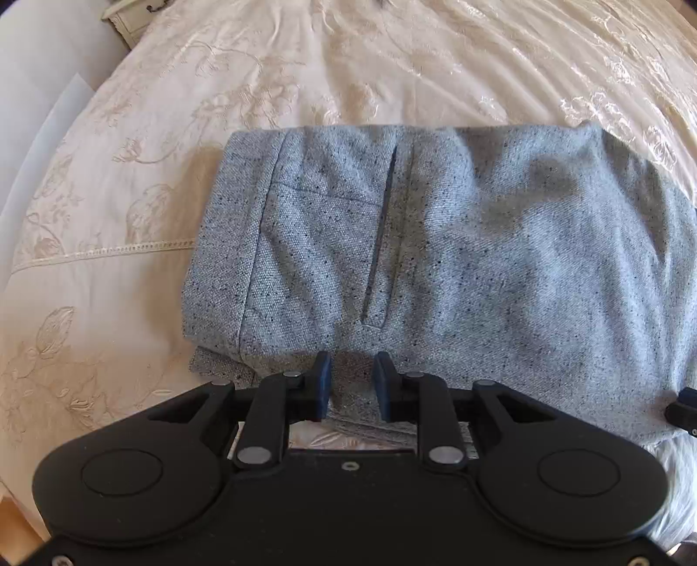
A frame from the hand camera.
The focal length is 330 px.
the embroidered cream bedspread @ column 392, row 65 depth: 8.8 in.
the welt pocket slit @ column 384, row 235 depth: 6.2 in.
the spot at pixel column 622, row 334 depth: 5.4 in.
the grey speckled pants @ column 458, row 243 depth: 5.9 in.
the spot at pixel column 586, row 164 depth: 6.5 in.
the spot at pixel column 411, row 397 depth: 3.6 in.
